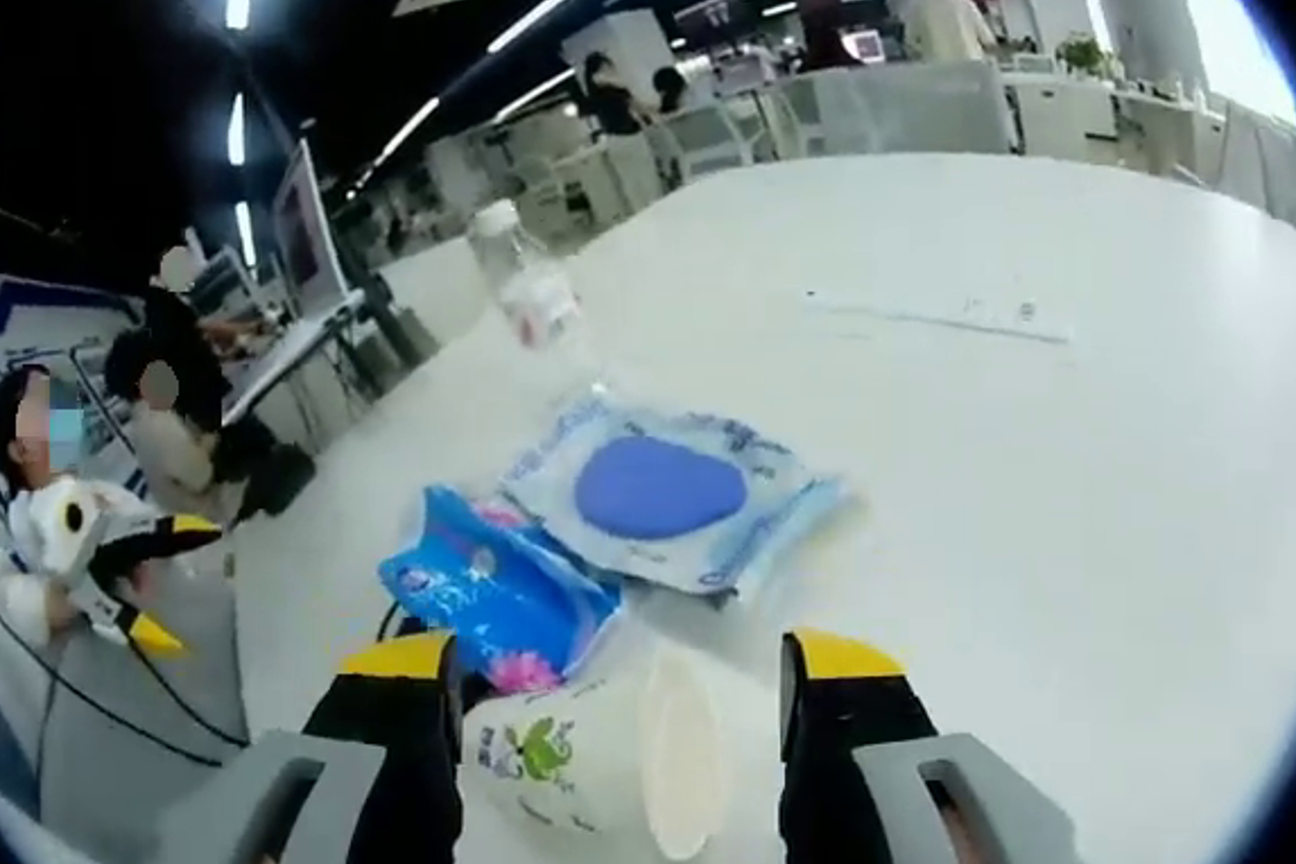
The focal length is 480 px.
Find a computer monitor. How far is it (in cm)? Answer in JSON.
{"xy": [315, 277], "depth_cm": 61.1}
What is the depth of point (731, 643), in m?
0.191
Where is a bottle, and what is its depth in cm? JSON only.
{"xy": [530, 288], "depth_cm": 33.4}
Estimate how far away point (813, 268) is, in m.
0.435
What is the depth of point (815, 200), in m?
0.600
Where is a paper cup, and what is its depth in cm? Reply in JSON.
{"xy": [616, 754], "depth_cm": 11.3}
